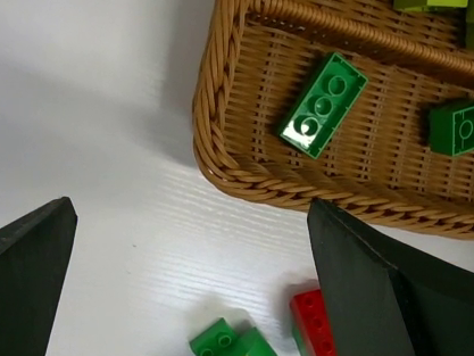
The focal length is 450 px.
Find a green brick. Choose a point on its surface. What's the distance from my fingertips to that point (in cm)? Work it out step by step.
Where the fingertips would meet: pixel (189, 208), depth ≈ 14.9 cm
Green brick: pixel (331, 94), depth ≈ 28.9 cm
Ahead = object depth - fingertip depth = 28.9 - 14.9 = 14.0 cm
Right of the fingertips ≈ 8.6 cm
Down from the fingertips ≈ -5.6 cm
Distance = √(ahead² + right² + down²) = √(14.0² + 8.6² + (-5.6)²) = 17.4 cm
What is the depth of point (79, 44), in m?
0.270
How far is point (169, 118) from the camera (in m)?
0.291
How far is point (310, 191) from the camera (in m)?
0.257
